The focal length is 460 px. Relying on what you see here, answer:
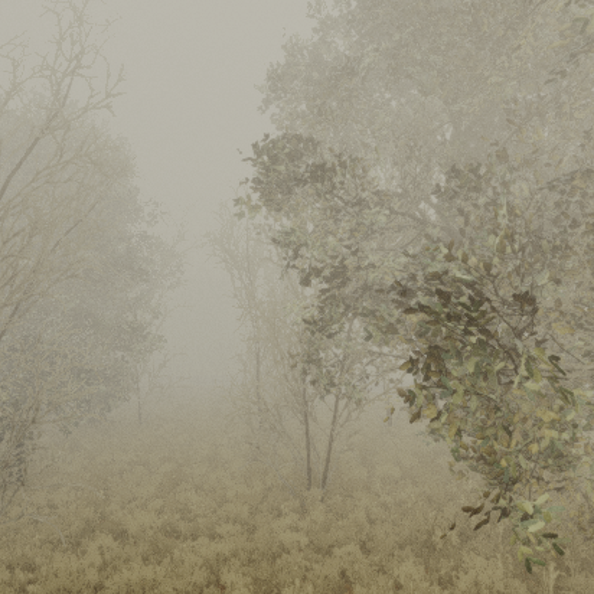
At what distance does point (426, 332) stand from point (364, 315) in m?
1.69

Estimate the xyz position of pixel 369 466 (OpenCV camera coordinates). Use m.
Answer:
(2.19, 5.08, 14.02)

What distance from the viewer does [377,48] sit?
30.6 ft

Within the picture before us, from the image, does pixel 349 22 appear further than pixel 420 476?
No

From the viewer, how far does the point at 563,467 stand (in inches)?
274

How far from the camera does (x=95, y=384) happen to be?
68.4 ft

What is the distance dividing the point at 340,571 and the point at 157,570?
3.01 m

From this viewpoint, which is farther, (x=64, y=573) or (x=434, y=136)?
(x=434, y=136)

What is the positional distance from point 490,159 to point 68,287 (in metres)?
17.1

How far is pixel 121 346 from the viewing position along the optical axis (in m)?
21.0

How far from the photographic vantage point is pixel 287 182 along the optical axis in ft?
30.4

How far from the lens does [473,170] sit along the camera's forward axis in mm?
7453

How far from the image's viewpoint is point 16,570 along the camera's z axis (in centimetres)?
821

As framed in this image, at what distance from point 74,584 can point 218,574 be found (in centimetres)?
228

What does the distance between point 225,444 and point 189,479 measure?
419cm

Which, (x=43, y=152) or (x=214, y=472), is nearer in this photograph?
(x=214, y=472)

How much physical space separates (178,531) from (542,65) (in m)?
12.1

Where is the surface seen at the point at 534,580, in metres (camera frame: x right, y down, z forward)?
(3.78, 4.50, 7.47)

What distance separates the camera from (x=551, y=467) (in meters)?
6.57

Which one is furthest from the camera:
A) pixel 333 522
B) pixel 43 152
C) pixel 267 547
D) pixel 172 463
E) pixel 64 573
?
pixel 43 152

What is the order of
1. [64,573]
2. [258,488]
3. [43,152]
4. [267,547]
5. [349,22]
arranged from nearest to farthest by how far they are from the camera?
[64,573] < [267,547] < [349,22] < [258,488] < [43,152]

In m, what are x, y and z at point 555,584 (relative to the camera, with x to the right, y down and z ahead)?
(3.63, 4.03, 6.59)

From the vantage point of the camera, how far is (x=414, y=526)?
8.59m
